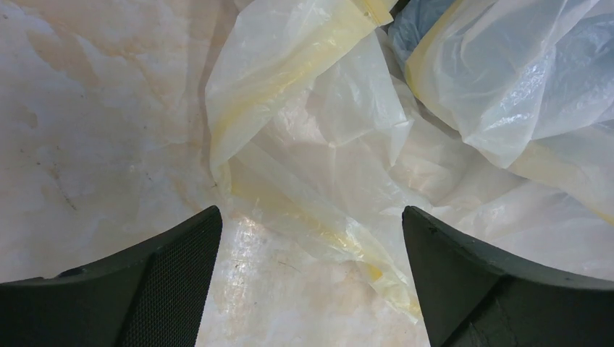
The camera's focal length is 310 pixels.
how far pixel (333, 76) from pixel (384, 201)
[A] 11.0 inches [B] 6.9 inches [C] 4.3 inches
C
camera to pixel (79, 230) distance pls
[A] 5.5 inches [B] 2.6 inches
A
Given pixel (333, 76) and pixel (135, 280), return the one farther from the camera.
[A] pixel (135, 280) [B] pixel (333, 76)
B
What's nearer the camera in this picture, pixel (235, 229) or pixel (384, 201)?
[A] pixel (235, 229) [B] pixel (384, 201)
A
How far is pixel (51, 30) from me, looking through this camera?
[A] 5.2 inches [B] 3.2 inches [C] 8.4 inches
A
